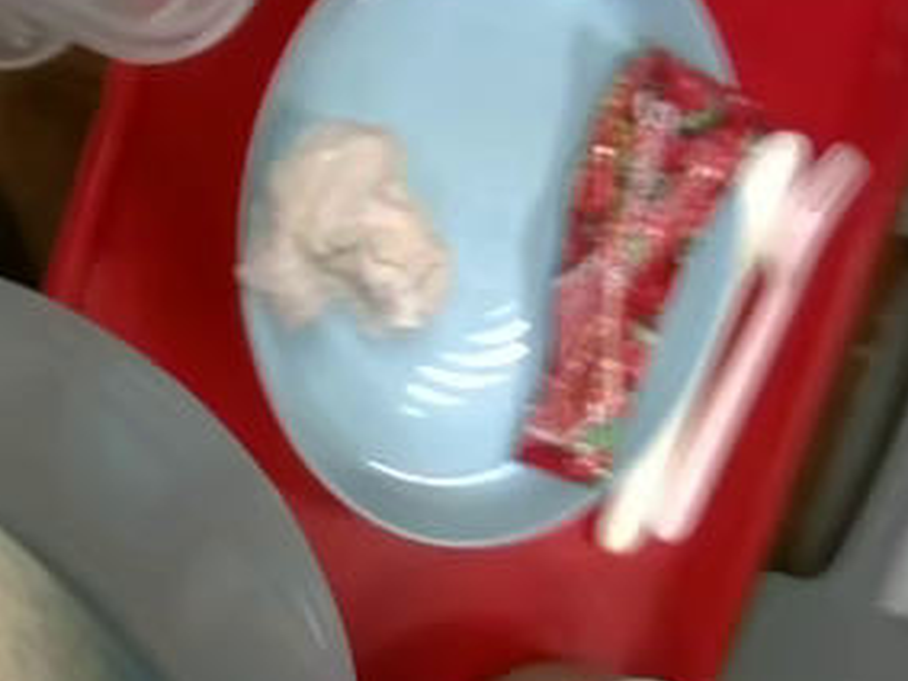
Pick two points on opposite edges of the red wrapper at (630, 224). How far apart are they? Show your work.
Real span ≈ 13.2 cm
Endpoints: (528, 465), (695, 71)
Span in pixels = √((695 - 528)² + (465 - 71)²) = 428 px
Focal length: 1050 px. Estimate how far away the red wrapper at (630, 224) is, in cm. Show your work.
Depth = focal length · real span / span in pixels = 1050 · 13.2 / 428 = 32.4 cm
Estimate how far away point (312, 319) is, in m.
0.29
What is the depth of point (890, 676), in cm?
40.4
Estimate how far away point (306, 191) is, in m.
0.25
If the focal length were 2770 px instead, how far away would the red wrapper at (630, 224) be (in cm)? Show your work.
Depth = focal length · real span / span in pixels = 2770 · 13.2 / 428 = 85.4 cm
